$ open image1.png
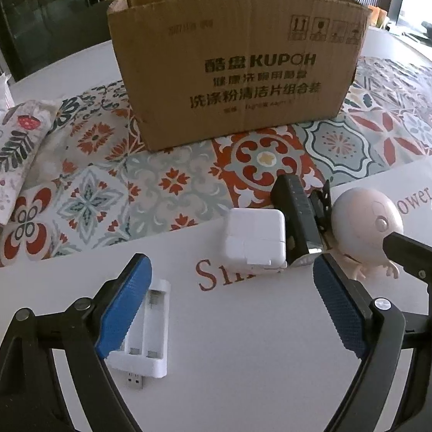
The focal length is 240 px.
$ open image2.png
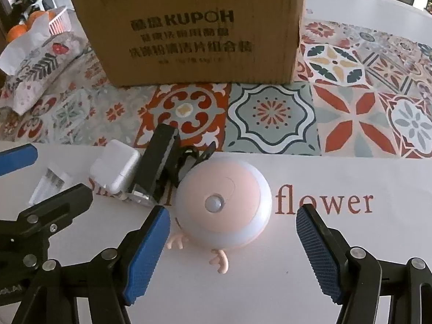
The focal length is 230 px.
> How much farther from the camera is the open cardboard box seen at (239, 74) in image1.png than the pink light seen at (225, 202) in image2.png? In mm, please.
38
